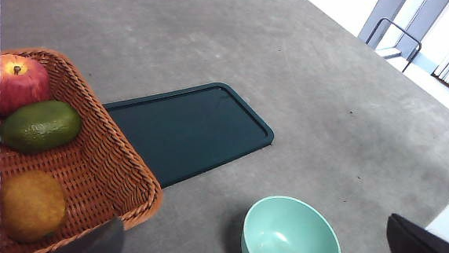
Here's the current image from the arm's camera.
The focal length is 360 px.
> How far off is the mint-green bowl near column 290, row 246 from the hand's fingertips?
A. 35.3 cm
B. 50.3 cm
A.
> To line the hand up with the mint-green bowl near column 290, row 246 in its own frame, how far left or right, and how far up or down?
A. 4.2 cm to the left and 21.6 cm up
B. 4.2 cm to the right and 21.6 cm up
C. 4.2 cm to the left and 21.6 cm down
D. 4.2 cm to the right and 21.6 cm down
D.
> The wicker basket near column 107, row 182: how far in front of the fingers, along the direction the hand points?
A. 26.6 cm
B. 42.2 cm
A.
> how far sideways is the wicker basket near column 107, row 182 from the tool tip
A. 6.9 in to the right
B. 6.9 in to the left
B.
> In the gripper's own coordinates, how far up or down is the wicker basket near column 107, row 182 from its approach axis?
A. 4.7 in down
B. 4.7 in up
A.
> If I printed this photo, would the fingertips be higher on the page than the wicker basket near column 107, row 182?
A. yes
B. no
B.
